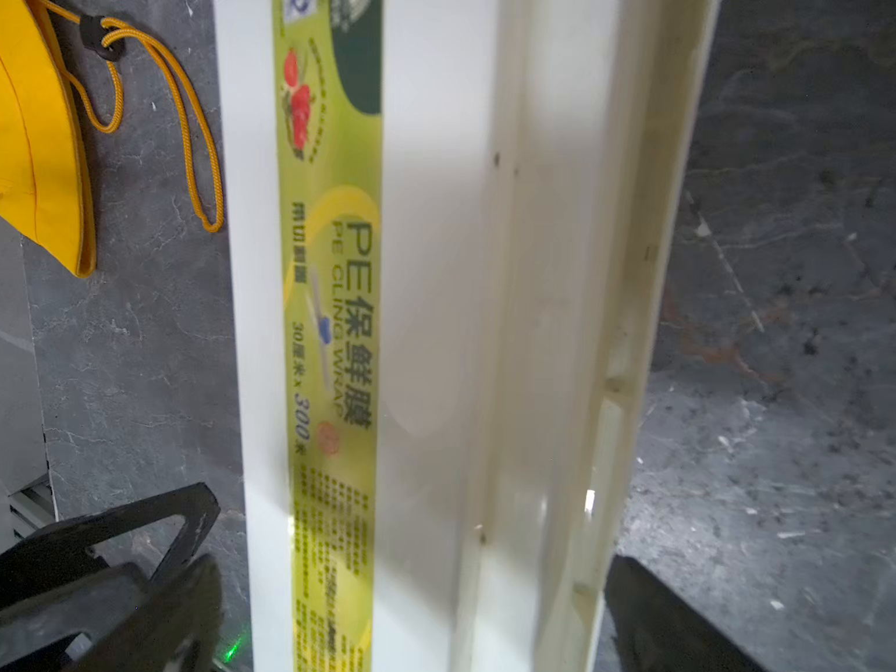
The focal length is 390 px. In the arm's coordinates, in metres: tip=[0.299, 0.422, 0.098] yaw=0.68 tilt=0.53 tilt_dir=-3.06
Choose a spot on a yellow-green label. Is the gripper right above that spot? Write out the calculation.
Yellow-green label: pixel (327, 35)
Spot straight below the gripper: (429, 572)
Error right in the picture: about -0.018 m
Error up in the picture: about 0.108 m
Picture right, in the arm's axes = (cos(yaw), sin(yaw)) = (cos(0.68), sin(0.68)) = (0.778, 0.629)
Picture up, in the arm's axes = (-sin(yaw), cos(yaw)) = (-0.629, 0.778)
Move = error right * picture right + error up * picture up = -0.018 * (0.778, 0.629) + 0.108 * (-0.629, 0.778) = (-0.082, 0.073) m
Goal = tip + move = (0.299, 0.422) + (-0.082, 0.073) = (0.217, 0.495) m
Distance to move = sqrt((-0.082)^2 + 0.073^2) = 0.110 m
Lined up (within 0.02 m)? 0.110 >= 0.02, so no
